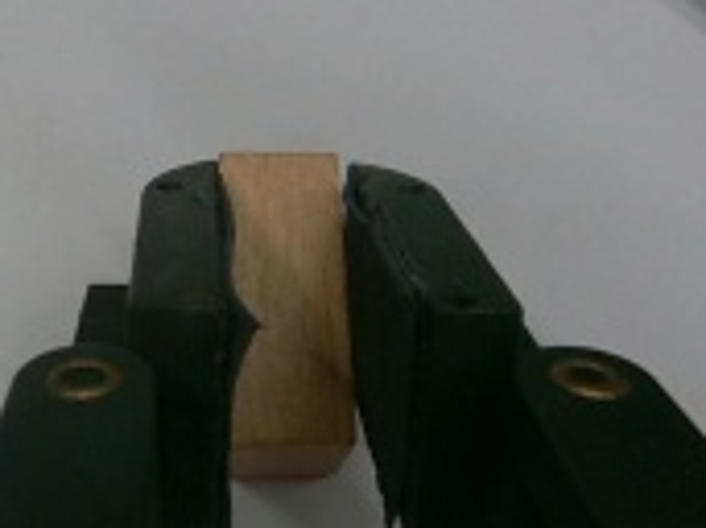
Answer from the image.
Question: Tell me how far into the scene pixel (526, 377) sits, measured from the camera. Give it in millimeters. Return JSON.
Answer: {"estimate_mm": 73}

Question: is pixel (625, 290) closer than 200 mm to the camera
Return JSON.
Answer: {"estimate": true}

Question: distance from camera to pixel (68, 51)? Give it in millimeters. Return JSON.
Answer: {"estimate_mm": 140}

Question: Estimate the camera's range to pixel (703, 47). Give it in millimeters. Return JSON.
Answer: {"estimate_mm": 157}

